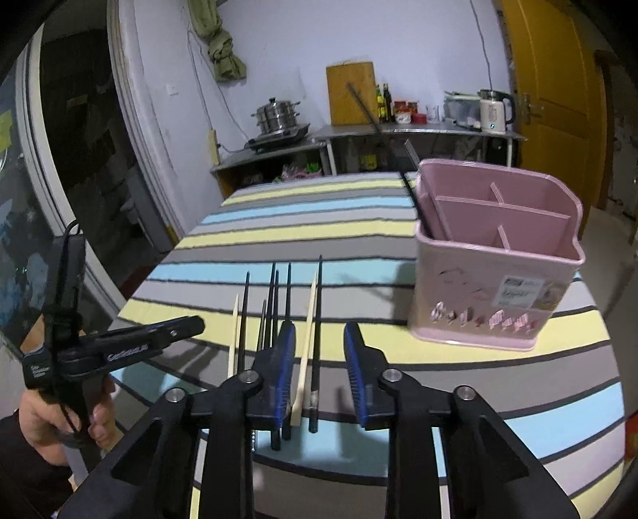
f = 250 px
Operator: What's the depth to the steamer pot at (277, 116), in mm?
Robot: Approximately 1193 mm
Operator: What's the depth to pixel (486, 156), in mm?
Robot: Approximately 1207 mm
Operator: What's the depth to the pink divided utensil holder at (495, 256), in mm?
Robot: Approximately 130 mm
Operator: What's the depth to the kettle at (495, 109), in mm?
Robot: Approximately 758 mm
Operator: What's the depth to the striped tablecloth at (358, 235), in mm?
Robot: Approximately 369 mm
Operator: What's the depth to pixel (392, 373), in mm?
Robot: Approximately 77 mm
